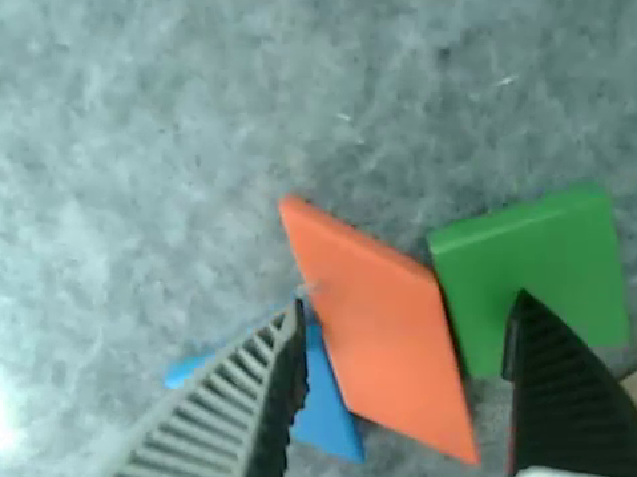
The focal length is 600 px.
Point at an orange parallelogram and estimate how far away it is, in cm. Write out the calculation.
Location: (375, 322)
Opposite edges: (326, 348), (443, 308)
Span in pixels = sqrt((443 - 326)^2 + (348 - 308)^2) = 124 px
Physical span ≈ 2.2 cm
Depth = focal length * physical span / span in pixels = 600 * 2.2 / 124 = 10.6 cm
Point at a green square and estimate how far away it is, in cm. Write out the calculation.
Location: (535, 261)
Opposite edges: (449, 309), (620, 259)
Span in pixels = sqrt((620 - 449)^2 + (309 - 259)^2) = 178 px
Physical span ≈ 3.0 cm
Depth = focal length * physical span / span in pixels = 600 * 3.0 / 178 = 10.1 cm
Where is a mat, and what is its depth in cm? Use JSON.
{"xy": [150, 81], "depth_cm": 9.7}
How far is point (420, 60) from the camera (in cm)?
9.5
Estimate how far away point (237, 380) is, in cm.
9.8
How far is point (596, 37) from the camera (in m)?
0.095
